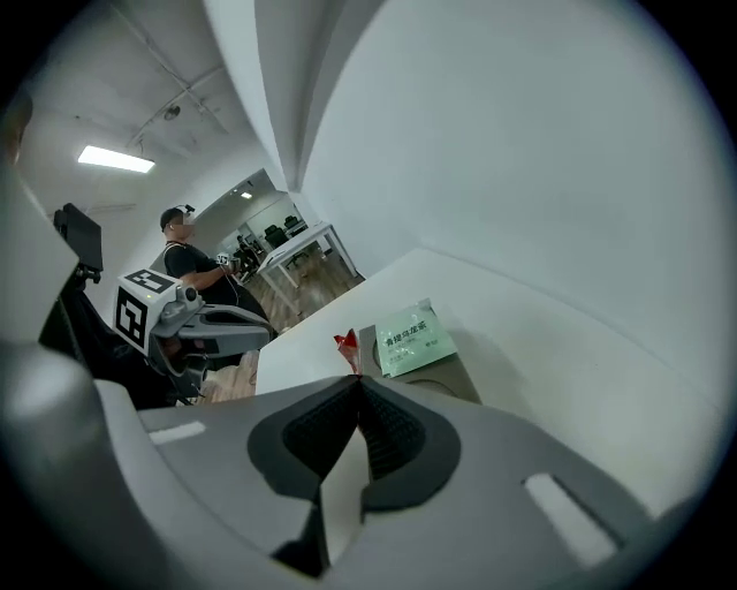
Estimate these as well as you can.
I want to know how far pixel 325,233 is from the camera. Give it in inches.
The range from the camera to pixel 325,233 is 74.6 in.
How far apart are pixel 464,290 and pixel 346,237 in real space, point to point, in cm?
The direct distance between pixel 464,290 and pixel 346,237 works out to 144.4 cm.
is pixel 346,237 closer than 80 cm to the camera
Nope.
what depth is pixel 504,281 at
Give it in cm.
The camera sees pixel 504,281 at a depth of 28.3 cm.
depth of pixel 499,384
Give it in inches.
Pixel 499,384 appears at a camera distance of 6.9 in.
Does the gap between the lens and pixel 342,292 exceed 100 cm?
Yep.
